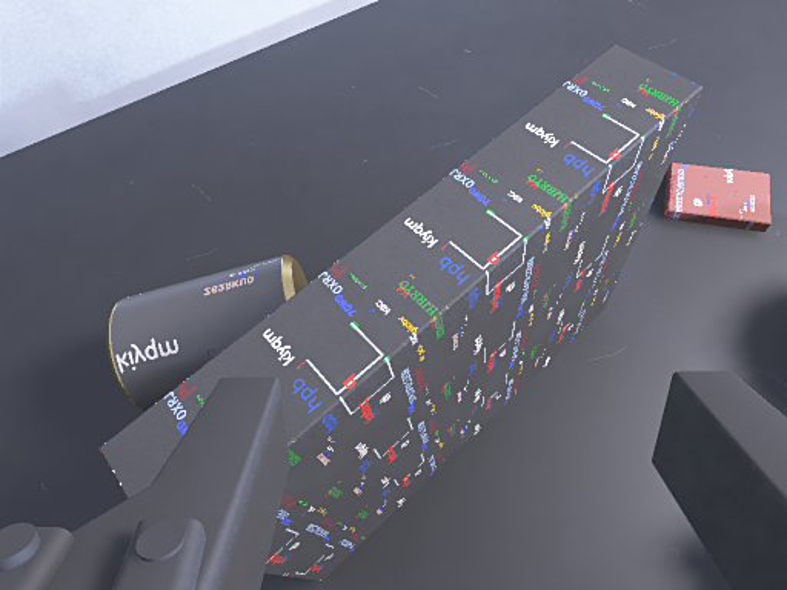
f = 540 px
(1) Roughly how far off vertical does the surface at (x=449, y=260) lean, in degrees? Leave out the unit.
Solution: 90
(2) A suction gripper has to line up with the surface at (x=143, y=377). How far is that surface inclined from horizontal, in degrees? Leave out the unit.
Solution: 50
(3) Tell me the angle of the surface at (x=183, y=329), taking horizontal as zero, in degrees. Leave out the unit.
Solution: 19
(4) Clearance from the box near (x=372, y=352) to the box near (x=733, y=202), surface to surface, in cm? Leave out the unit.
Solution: 8.5
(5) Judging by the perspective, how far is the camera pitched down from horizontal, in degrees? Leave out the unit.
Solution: 60
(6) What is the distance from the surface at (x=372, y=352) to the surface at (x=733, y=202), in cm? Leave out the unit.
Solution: 32.2
